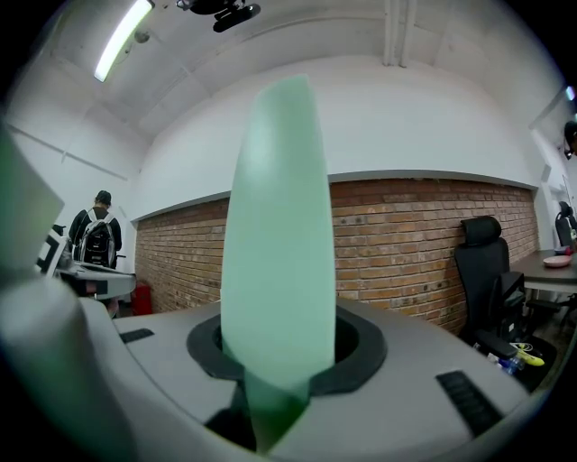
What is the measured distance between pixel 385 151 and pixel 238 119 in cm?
110.3

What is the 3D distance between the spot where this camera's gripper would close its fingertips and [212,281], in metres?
1.043

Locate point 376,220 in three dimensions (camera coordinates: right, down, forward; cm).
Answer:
(48.8, -4.0, 68.8)

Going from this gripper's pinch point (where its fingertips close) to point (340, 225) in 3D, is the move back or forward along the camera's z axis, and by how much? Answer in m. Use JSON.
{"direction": "forward", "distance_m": 0.633}

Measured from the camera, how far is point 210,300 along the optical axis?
2.907 ft

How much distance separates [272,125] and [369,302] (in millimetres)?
846

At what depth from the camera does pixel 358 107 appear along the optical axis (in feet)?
2.147

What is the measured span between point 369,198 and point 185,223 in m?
1.501

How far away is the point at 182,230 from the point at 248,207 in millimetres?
1429

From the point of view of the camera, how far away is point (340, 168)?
0.644 m

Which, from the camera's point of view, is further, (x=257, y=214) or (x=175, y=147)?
(x=175, y=147)

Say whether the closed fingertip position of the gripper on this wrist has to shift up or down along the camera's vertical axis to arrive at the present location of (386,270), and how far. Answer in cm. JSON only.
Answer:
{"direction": "down", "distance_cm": 17.7}

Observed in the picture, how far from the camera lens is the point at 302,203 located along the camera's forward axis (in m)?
0.070

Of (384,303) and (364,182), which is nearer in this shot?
(384,303)

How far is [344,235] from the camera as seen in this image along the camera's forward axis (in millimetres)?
725

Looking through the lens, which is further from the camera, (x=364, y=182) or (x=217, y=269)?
(x=217, y=269)

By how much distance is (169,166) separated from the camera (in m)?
1.143

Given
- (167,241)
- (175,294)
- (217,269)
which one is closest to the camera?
(217,269)

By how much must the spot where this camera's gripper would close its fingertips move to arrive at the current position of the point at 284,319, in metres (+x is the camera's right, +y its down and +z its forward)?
(0.005, -0.010, -0.050)

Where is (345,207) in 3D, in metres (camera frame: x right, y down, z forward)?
(0.324, -0.113, 0.746)

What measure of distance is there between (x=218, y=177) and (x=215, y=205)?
253 millimetres

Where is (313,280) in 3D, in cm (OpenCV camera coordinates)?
(1.1, 2.4, 6.0)

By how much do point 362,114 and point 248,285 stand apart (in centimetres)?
105.1

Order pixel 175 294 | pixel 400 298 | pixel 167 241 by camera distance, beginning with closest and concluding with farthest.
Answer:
pixel 400 298 → pixel 175 294 → pixel 167 241

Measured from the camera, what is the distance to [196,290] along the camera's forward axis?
3.082 feet

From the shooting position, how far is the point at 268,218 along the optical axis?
7.0cm

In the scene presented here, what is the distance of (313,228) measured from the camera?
0.066 m
